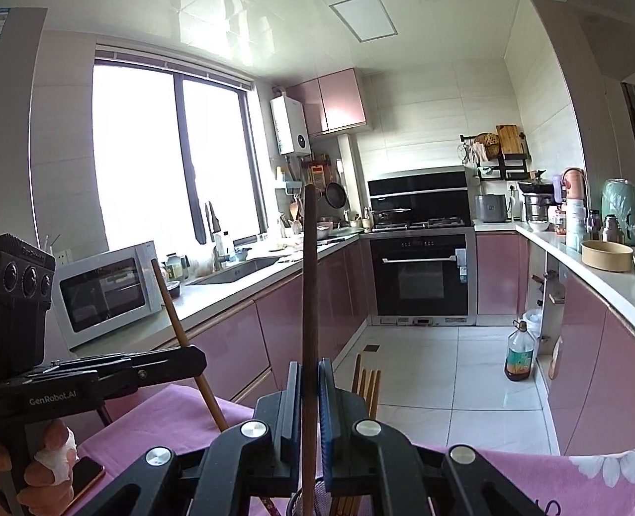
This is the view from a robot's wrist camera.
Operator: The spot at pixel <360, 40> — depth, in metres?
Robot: 1.85
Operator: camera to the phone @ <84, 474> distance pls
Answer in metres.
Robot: 0.29
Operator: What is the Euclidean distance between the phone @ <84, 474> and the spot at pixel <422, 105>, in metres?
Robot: 3.10
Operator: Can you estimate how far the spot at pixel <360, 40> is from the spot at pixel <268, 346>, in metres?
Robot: 2.18
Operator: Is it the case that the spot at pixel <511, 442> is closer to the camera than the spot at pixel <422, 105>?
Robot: Yep.
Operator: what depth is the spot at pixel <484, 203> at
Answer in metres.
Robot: 2.04
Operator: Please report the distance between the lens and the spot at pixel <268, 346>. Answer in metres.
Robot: 1.24
